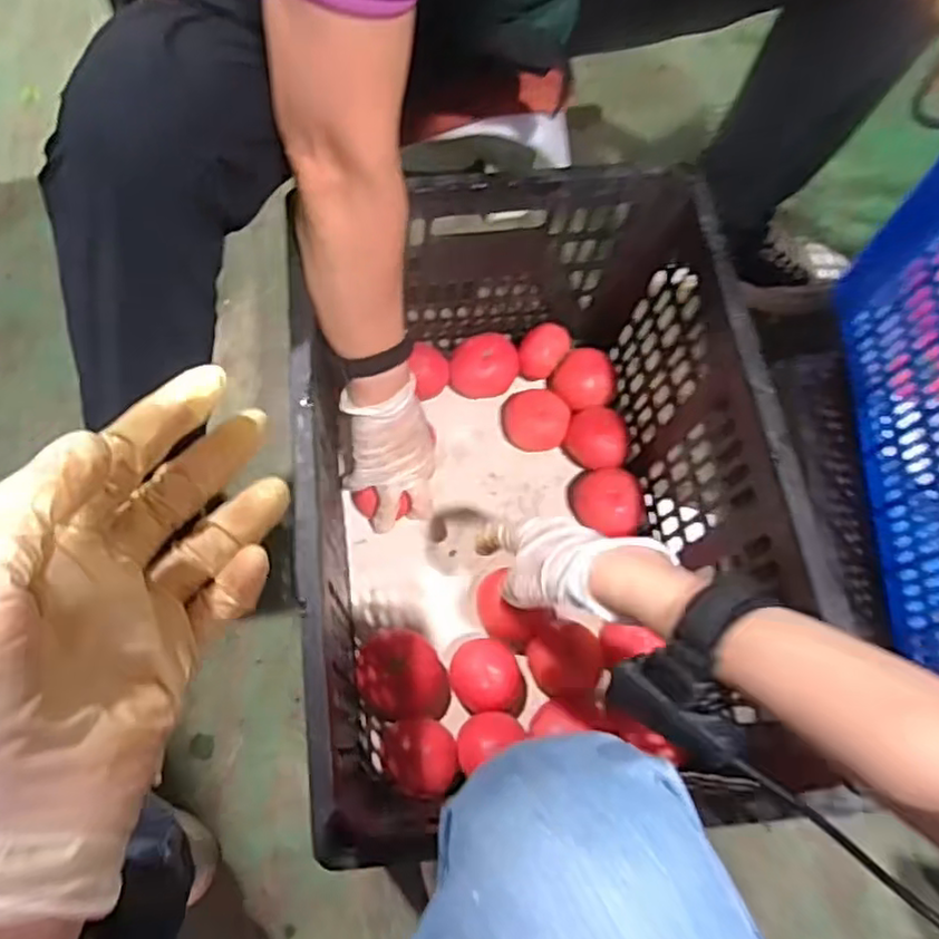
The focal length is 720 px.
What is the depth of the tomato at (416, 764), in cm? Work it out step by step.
Endpoints: (424, 718), (424, 800)
True size ≈ 7.7 cm
Size in pixels = 800 - 718 = 82 px
Depth = focal length * true size / size in pixels = 720 * 7.7 / 82 = 67.6 cm
